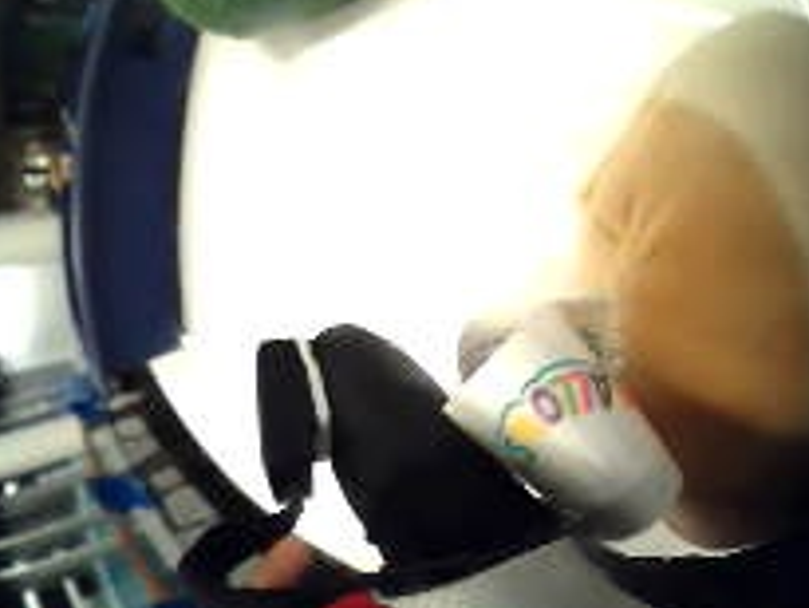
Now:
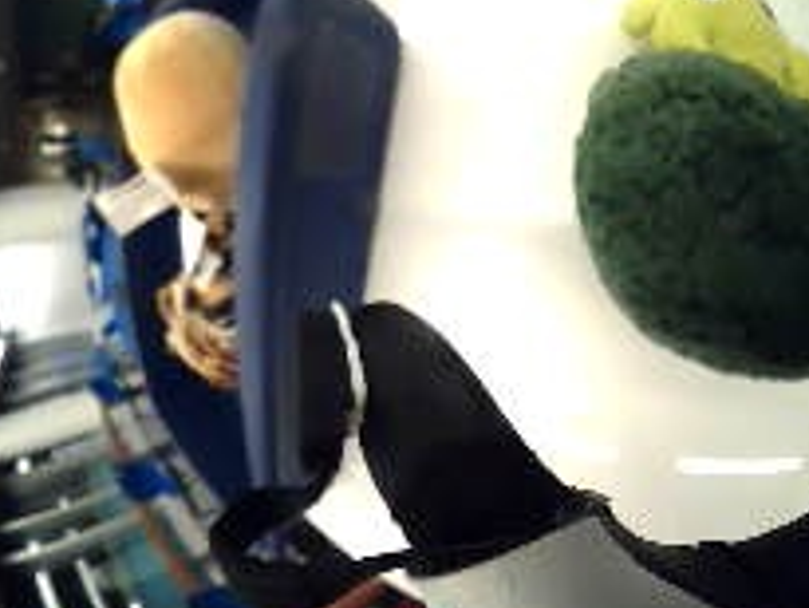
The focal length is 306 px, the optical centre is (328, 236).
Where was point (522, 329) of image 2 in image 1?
[252, 125]
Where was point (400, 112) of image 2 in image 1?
[205, 33]
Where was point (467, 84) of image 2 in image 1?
hidden
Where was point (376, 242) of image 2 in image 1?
[190, 116]
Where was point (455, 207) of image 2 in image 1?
[220, 69]
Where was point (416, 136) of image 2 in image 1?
[209, 41]
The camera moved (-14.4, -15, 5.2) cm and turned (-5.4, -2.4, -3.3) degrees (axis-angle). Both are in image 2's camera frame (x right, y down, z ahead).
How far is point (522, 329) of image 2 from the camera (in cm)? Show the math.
In image 1: (252, 125)
Lens distortion: too large to triangulate
Estimated depth: about 14.4 cm
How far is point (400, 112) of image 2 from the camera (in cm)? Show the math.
In image 1: (205, 33)
Lens distortion: too large to triangulate
Estimated depth: about 18.4 cm
